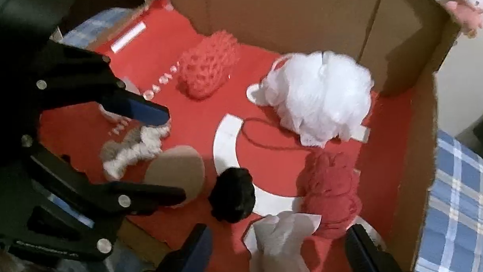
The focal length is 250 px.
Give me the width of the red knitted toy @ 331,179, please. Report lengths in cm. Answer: 3.8 cm
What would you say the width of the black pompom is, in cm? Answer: 3.3 cm
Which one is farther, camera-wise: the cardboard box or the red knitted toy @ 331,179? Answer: The cardboard box
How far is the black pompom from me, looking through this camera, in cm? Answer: 16.2 cm
